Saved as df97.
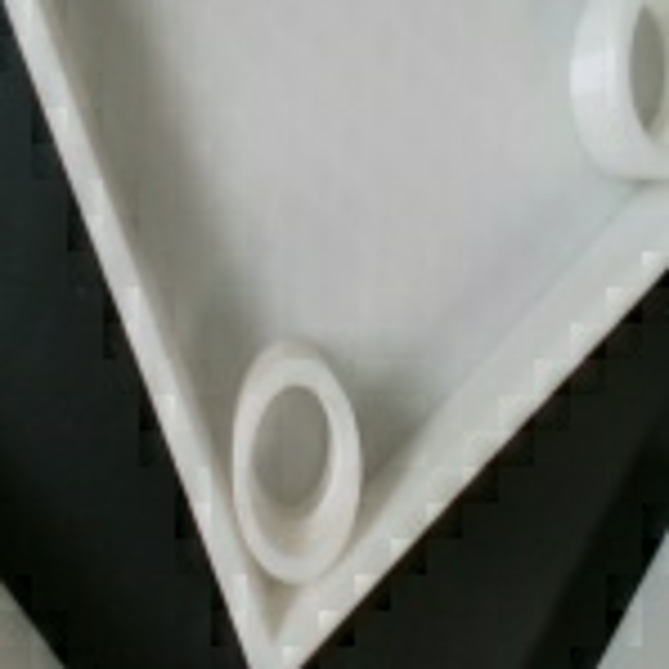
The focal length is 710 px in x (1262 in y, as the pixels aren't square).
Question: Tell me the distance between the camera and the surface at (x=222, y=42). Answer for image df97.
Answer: The camera is 19 cm from the surface at (x=222, y=42).

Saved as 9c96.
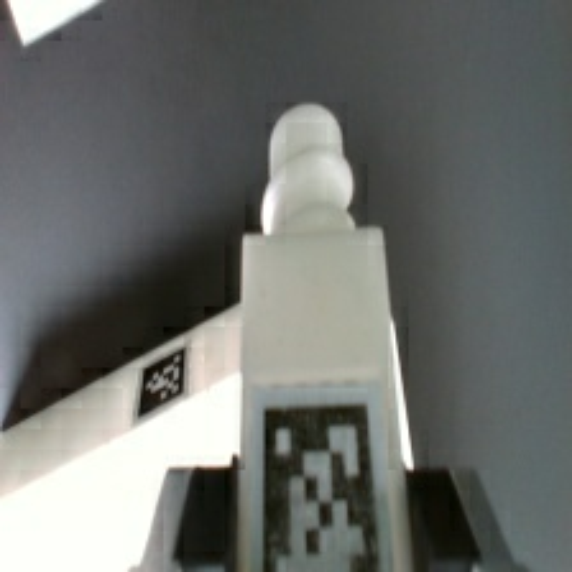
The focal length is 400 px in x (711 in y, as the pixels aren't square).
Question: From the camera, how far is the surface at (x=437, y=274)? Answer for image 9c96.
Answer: That's 21 cm.

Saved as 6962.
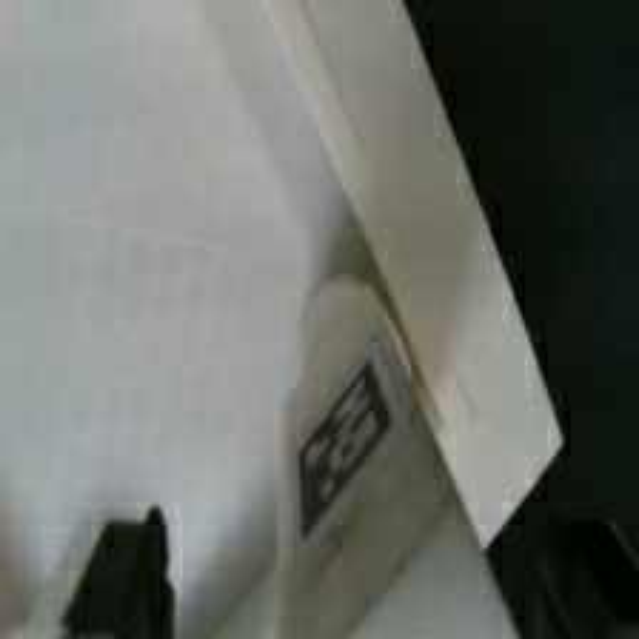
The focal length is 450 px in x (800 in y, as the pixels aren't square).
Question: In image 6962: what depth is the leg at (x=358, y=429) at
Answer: Its depth is about 9 cm.

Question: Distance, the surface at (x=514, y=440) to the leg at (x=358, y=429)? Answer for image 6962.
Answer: Approximately 7 cm.

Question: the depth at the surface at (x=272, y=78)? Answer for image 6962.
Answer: Its depth is about 14 cm.

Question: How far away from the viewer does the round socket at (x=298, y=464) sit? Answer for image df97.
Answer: I'd say 20 cm.

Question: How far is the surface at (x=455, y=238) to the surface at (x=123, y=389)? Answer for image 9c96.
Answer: Best guess: 17 cm.

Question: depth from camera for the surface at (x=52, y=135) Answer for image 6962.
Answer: The surface at (x=52, y=135) sits about 13 cm away.

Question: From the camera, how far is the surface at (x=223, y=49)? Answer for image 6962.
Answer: The camera is 14 cm from the surface at (x=223, y=49).

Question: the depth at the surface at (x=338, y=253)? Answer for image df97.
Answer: Close to 20 cm.

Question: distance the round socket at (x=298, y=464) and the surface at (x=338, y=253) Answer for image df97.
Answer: Around 4 cm.

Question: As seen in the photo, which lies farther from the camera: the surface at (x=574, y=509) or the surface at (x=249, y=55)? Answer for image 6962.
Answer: It's the surface at (x=574, y=509).

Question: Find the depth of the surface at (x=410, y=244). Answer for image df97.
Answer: Depth: 20 cm.

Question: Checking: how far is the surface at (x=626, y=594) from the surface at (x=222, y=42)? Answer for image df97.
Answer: I'd say 15 cm.

